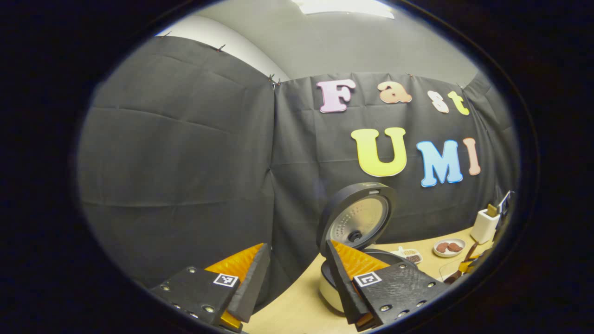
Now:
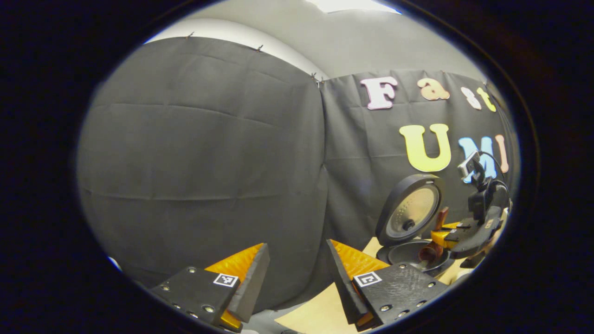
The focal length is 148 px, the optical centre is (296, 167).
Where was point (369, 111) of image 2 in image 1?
[321, 114]
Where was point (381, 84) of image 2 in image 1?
[338, 87]
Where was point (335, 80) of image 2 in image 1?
[291, 82]
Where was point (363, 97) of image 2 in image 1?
[317, 99]
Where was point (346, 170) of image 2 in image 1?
[293, 175]
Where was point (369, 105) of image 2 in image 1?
[322, 108]
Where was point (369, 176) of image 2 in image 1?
[317, 181]
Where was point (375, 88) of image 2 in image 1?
[330, 91]
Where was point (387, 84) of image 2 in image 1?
[344, 86]
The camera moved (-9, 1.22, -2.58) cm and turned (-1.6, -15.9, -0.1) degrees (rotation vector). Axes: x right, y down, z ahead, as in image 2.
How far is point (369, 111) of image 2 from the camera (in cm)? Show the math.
In image 1: (321, 114)
Lens distortion: too large to triangulate
Depth ~ 89.8 cm
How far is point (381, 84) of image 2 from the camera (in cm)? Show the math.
In image 1: (338, 87)
Lens distortion: too large to triangulate
Depth ~ 84.6 cm
